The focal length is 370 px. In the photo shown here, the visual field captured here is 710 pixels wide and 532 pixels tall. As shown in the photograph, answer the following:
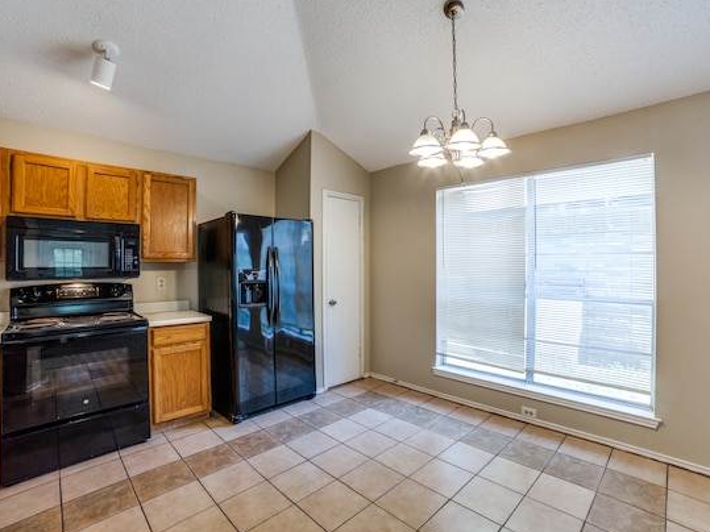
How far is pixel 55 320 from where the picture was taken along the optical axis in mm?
2877

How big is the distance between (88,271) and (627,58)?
13.5ft

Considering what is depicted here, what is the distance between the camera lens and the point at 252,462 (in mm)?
2717

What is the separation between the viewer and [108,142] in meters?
3.41

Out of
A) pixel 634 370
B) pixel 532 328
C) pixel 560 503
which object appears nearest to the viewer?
pixel 560 503

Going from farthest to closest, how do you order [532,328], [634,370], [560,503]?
[532,328], [634,370], [560,503]

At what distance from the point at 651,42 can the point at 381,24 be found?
5.44 ft

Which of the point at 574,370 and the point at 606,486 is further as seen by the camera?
the point at 574,370

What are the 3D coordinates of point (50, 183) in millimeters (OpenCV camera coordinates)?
(-2296, -628, 2958)

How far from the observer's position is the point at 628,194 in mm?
2660

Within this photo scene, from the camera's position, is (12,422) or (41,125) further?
(41,125)

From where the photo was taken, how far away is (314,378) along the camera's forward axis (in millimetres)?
3856

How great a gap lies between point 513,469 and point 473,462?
0.26 metres

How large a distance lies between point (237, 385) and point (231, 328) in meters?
0.50

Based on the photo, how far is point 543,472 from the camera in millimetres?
2487

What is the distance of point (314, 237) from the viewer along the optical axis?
12.7ft

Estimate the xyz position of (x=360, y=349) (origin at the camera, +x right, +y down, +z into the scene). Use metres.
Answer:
(0.07, 0.99, 4.44)

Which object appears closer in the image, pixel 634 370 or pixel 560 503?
pixel 560 503

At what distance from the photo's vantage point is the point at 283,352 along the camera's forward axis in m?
3.62

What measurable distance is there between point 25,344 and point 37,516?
1.02m

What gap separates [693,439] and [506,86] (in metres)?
2.79

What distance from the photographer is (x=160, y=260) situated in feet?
11.5

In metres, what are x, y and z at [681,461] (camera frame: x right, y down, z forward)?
(2.25, 1.34, 2.46)
